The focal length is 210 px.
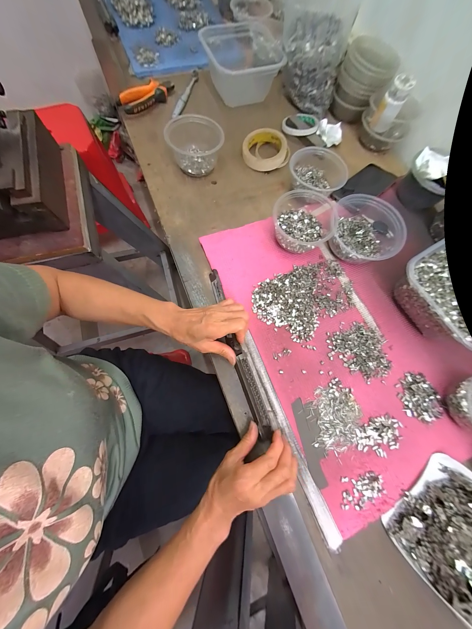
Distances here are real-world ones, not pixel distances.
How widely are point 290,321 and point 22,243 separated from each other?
0.562 meters

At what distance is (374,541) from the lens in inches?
11.87

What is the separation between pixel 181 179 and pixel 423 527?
2.386 feet

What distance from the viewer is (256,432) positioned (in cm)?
30.7

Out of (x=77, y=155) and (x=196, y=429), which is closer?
(x=196, y=429)

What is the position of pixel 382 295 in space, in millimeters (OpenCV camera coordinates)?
(285, -36, 405)

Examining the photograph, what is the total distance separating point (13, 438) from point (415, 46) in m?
0.962

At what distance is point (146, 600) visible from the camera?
0.239 meters

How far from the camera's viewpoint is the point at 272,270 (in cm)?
39.9

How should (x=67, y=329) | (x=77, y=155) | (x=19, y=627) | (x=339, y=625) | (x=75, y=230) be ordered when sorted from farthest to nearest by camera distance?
(x=67, y=329) → (x=77, y=155) → (x=75, y=230) → (x=339, y=625) → (x=19, y=627)

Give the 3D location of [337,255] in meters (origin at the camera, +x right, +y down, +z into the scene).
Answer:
(0.198, -0.116, 0.406)

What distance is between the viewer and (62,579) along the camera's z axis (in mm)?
188

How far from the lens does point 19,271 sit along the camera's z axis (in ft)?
0.796

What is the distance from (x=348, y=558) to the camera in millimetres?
295

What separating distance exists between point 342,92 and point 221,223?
45.3 centimetres

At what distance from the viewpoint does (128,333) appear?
0.871 metres

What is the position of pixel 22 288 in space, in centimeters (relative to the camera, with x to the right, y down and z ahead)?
(-24.5, -2.9, 23.8)

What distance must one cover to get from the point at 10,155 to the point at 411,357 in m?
0.801

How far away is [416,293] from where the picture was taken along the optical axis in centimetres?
33.9

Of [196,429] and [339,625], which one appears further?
[196,429]

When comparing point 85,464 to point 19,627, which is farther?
point 85,464

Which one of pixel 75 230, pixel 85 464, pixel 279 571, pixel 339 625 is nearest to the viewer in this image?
pixel 85 464

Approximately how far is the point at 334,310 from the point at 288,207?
0.220 m
